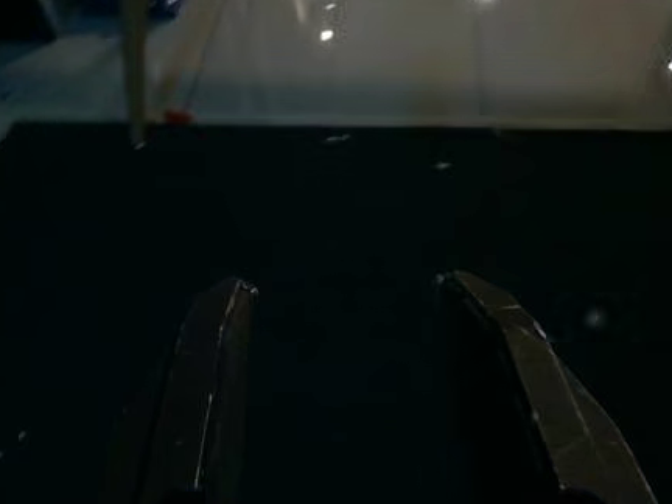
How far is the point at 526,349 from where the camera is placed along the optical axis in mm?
82

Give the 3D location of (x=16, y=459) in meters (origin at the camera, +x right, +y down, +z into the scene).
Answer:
(-0.443, 0.288, 0.888)

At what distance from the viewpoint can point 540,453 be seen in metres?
0.072

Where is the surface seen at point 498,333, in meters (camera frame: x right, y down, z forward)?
(0.021, 0.010, 0.086)

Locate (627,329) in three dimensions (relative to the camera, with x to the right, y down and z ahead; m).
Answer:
(0.424, 0.111, 0.965)

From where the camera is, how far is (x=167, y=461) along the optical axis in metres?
0.070

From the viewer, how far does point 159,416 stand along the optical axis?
0.075 m

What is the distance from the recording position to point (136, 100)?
1.148 meters

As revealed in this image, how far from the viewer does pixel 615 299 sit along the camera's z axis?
3.257 ft

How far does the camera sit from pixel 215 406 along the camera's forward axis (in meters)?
0.077

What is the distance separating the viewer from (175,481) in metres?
0.068

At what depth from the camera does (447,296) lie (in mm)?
105
